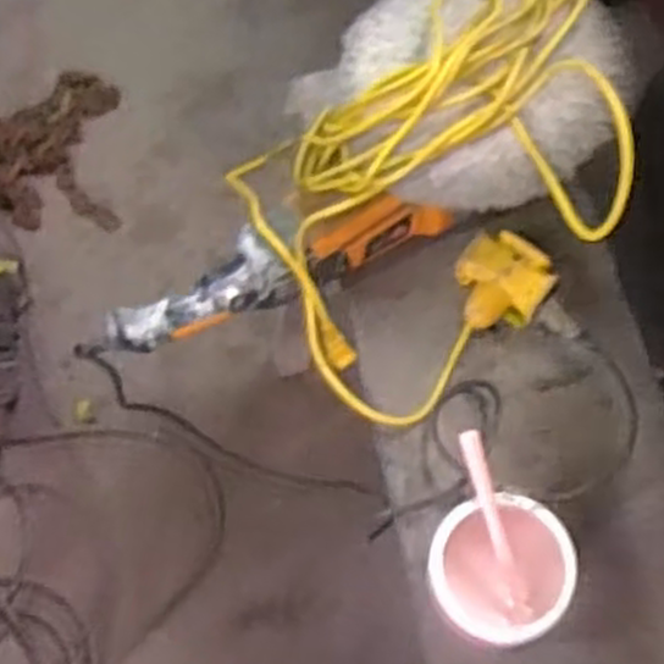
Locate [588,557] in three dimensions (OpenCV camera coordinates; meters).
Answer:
(0.202, 0.177, 0.760)

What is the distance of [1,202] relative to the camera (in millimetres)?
1580

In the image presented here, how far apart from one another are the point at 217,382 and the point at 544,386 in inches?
30.35

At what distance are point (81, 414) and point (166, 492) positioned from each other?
183 mm

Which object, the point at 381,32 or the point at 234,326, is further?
the point at 234,326

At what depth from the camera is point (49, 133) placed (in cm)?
165.4

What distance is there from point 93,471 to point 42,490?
74mm

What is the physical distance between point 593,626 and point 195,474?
78.5 cm

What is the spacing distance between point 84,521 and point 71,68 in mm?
801

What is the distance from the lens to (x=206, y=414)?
150.6 cm

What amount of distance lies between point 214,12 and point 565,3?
115.4cm

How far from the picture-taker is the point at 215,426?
1508mm

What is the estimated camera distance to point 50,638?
1349 mm

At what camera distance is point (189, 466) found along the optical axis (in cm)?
142.8

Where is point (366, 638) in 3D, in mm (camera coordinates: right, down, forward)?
(49, 418, 1344)

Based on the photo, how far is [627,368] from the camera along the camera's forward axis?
32.10 inches

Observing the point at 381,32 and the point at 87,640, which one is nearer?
the point at 381,32

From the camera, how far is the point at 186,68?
1.774 metres

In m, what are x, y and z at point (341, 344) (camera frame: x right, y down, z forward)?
(0.008, 0.011, 0.840)

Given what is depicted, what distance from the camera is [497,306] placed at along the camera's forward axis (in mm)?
828

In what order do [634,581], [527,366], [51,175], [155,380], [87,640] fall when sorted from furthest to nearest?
[51,175] → [155,380] → [87,640] → [527,366] → [634,581]

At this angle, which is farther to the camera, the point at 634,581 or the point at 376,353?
the point at 376,353

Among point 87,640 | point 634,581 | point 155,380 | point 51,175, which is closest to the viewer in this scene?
point 634,581
